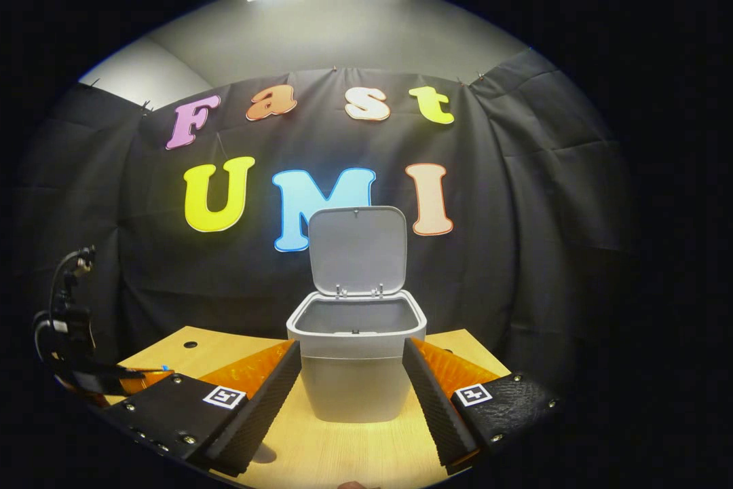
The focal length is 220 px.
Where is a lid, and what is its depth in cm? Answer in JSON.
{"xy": [357, 235], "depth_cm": 43.1}
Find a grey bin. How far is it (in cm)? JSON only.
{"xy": [351, 323], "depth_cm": 45.9}
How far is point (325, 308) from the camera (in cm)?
44.7
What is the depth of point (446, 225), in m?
0.735
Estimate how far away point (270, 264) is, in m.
0.675
